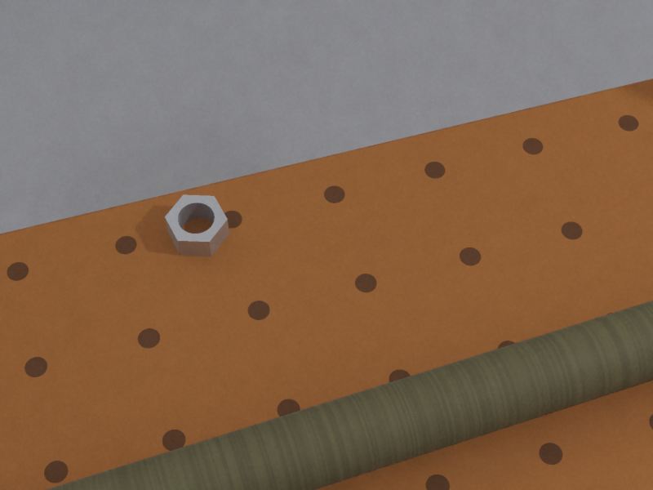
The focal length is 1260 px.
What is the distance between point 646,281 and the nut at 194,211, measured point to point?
16.2 centimeters
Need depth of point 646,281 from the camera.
44.5 centimeters
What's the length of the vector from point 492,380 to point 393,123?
121.0 centimeters
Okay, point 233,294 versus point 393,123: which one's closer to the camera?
Point 233,294
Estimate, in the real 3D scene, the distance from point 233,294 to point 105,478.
8.7 centimeters
